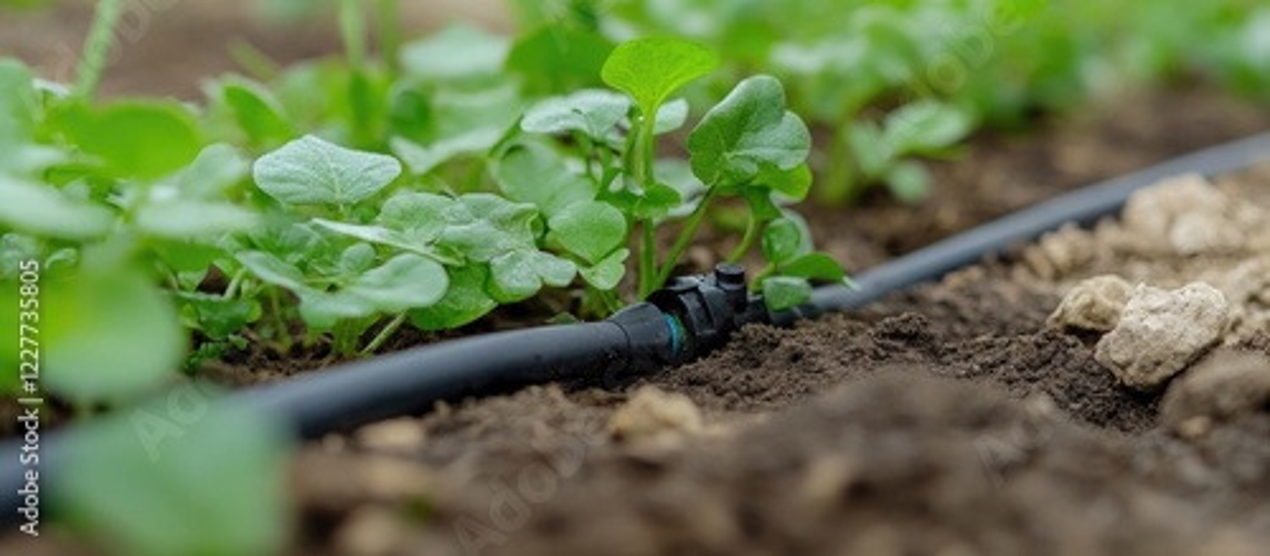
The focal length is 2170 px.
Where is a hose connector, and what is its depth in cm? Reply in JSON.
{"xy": [707, 311], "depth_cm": 67.0}
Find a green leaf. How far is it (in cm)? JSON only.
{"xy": [323, 173], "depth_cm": 62.5}
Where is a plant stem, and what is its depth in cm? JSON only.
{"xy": [648, 222], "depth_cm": 66.8}
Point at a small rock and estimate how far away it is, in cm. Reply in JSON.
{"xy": [1162, 333], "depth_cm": 63.6}
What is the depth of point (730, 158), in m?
0.657
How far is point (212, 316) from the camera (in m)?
0.629
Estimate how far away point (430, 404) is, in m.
0.588
